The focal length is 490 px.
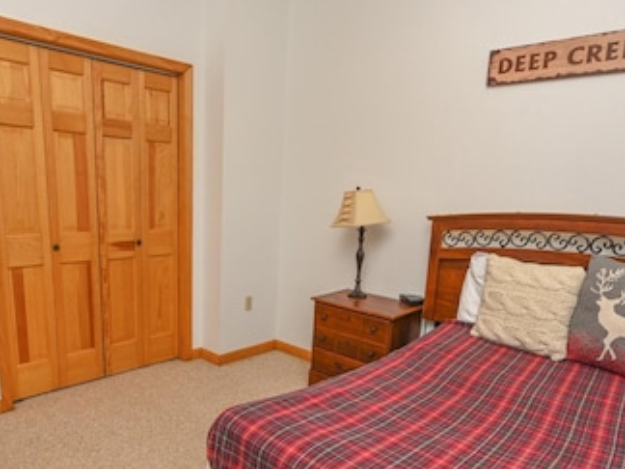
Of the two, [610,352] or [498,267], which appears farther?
[498,267]

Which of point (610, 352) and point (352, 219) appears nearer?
point (610, 352)

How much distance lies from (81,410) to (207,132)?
191cm

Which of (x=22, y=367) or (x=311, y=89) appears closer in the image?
(x=22, y=367)

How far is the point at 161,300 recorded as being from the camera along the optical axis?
10.8 feet

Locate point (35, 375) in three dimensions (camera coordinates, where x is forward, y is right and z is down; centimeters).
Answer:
(264, -162, 83)

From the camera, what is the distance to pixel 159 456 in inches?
84.7

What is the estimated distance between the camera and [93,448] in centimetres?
217

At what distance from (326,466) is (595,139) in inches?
80.0

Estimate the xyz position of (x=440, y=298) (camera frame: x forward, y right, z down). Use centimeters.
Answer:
(278, 71, 38)

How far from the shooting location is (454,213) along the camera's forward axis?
2.86m

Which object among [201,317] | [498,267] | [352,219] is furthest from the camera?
[201,317]

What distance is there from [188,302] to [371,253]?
1.33 meters

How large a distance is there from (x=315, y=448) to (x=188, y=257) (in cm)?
231

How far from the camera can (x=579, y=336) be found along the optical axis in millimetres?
2046

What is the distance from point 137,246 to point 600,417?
264cm

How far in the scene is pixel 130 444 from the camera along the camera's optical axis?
2.23 metres

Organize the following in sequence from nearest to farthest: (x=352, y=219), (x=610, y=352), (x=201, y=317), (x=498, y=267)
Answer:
(x=610, y=352)
(x=498, y=267)
(x=352, y=219)
(x=201, y=317)

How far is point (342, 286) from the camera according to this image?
3374 mm

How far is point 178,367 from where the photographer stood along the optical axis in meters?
3.27

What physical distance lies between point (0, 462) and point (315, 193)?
244 centimetres

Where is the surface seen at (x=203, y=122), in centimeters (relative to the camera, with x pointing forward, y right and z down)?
(331, -74, -72)

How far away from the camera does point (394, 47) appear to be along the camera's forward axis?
309 cm
